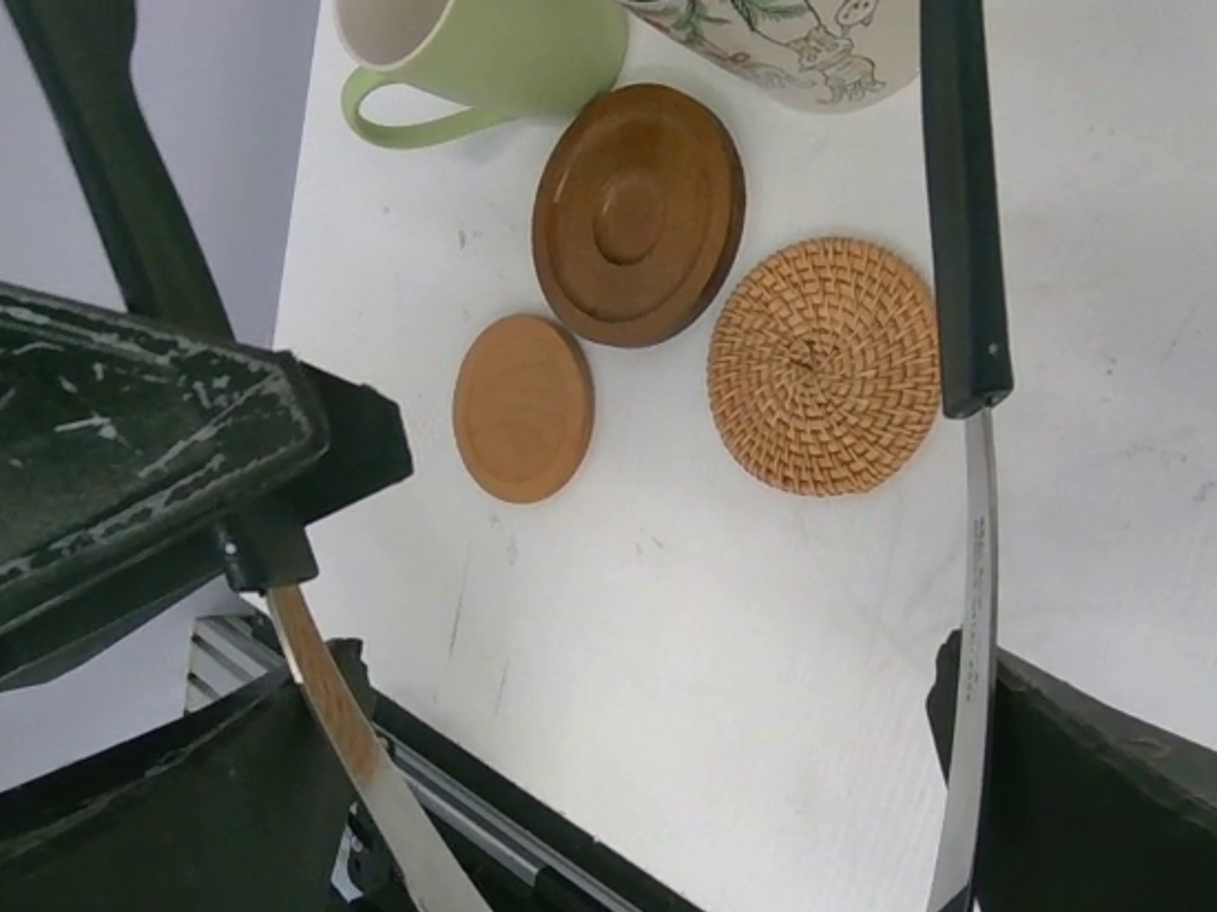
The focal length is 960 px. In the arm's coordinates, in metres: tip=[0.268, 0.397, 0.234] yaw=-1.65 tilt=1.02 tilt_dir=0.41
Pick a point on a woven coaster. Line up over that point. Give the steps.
Woven coaster: at (824, 344)
Going straight down, the gripper lands at: (1052, 576)
Gap right in the picture: about -0.082 m
Gap up in the picture: about 0.085 m
Picture right, in the arm's axes = (cos(yaw), sin(yaw)) = (cos(-1.65), sin(-1.65)) = (-0.079, -0.997)
Picture up, in the arm's axes = (-sin(yaw), cos(yaw)) = (0.997, -0.079)
Move = gap right * picture right + gap up * picture up = -0.082 * (-0.079, -0.997) + 0.085 * (0.997, -0.079) = (0.091, 0.075) m
Target = tip + move = (0.268, 0.397) + (0.091, 0.075) = (0.359, 0.472) m
Distance to move = sqrt(0.091^2 + 0.075^2) = 0.118 m
Lined up to begin with (within 0.02 m)? 0.118 >= 0.02, so no
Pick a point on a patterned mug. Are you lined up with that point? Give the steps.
Patterned mug: at (817, 49)
Going straight down, the gripper lands at: (1052, 576)
Gap right in the picture: about -0.059 m
Gap up in the picture: about 0.171 m
Picture right, in the arm's axes = (cos(yaw), sin(yaw)) = (cos(-1.65), sin(-1.65)) = (-0.079, -0.997)
Picture up, in the arm's axes = (-sin(yaw), cos(yaw)) = (0.997, -0.079)
Move = gap right * picture right + gap up * picture up = -0.059 * (-0.079, -0.997) + 0.171 * (0.997, -0.079) = (0.175, 0.045) m
Target = tip + move = (0.268, 0.397) + (0.175, 0.045) = (0.443, 0.442) m
Distance to move = sqrt(0.175^2 + 0.045^2) = 0.181 m
Lined up (within 0.02 m)? 0.181 >= 0.02, so no
